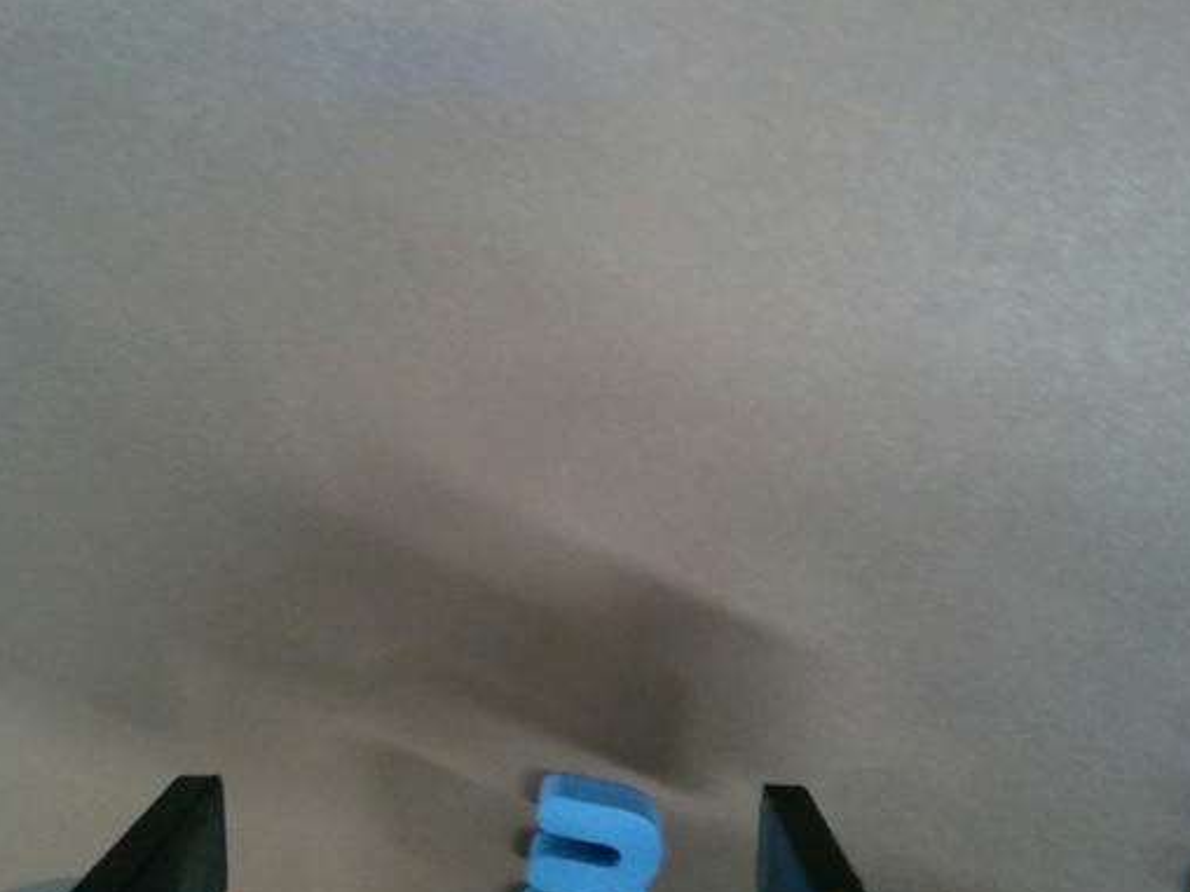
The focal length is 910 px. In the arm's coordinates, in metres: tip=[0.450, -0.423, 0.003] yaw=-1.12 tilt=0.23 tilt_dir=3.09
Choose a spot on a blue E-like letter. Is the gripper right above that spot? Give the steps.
Blue E-like letter: pixel (591, 865)
Spot straight below the gripper: (504, 786)
Offset right in the picture ≈ 0.017 m
Offset up in the picture ≈ -0.011 m
Picture right, in the arm's axes = (cos(yaw), sin(yaw)) = (cos(-1.12), sin(-1.12)) = (0.436, -0.900)
Picture up, in the arm's axes = (-sin(yaw), cos(yaw)) = (0.900, 0.436)
Move = offset right * picture right + offset up * picture up = 0.017 * (0.436, -0.900) + (-0.011) * (0.900, 0.436) = (-0.002, -0.020) m
New position = tip + move = (0.450, -0.423) + (-0.002, -0.020) = (0.448, -0.443) m
Length of the move = sqrt((-0.002)^2 + (-0.020)^2) = 0.02010 m
Lined up (within 0.02 m)? 0.02010 >= 0.02, so no
